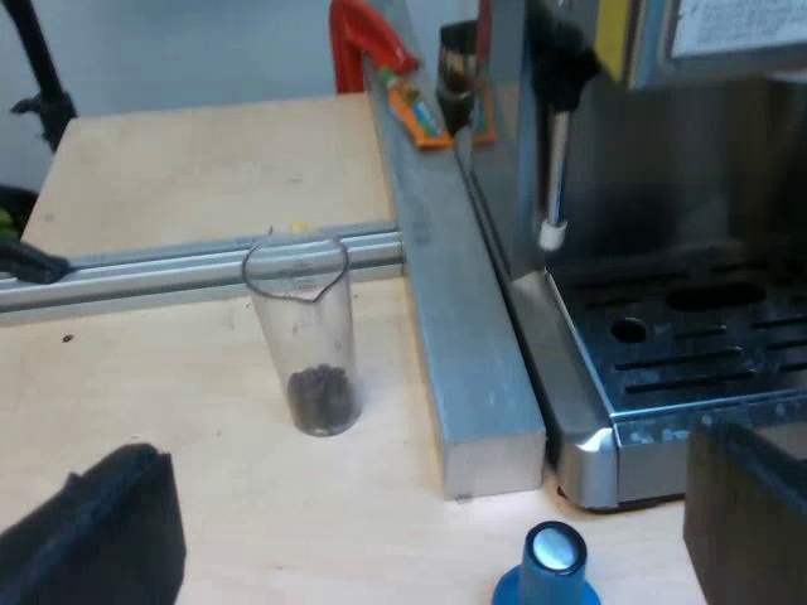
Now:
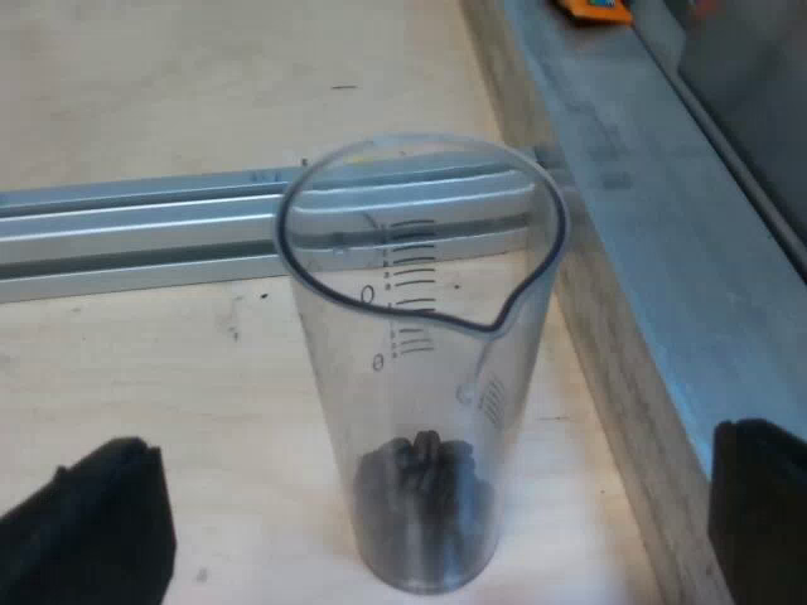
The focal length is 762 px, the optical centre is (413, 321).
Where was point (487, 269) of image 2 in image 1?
[370, 287]
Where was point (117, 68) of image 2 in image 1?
[153, 171]
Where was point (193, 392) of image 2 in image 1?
[210, 355]
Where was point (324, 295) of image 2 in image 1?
[262, 292]
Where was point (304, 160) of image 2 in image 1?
[271, 227]
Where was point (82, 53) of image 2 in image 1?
[129, 161]
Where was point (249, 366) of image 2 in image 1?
[238, 341]
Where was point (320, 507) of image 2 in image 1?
[275, 404]
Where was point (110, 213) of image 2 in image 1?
[162, 263]
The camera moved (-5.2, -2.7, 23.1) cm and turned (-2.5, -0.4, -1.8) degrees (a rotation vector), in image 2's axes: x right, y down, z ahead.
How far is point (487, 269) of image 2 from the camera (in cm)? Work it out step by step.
Match in image 1: (370, 287)
Lens distortion: small
Corrected for the turn = (370, 287) rotated by (2.5, 0.4, 1.8) degrees = (377, 252)
Shift in x = 377 − 487 = -110 px
Pixels from centre = 377 − 413 = -36 px
Depth = (focal length × move right − pixels from centre × move ahead) / shift = (762 × (-5.2) − (-36) × 23.1) / (-110) = (-3962.4 − (-831.6)) / (-110) = -3130.8 / (-110) = 28.5 cm
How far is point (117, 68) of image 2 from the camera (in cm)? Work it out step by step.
Match in image 1: (153, 171)
Lens distortion: small
Corrected for the turn = (153, 171) rotated by (2.5, 0.4, 1.8) degrees = (162, 128)
Shift in y = 128 − 68 = 60 px
Pixels from centre = 128 − 321 = -193 px
Depth = (focal length × move down − pixels from centre × move ahead) / shift = (762 × (-2.7) − (-193) × 23.1) / 60 = (-2057.4 − (-4458.3)) / 60 = 2400.9 / 60 = 40.0 cm
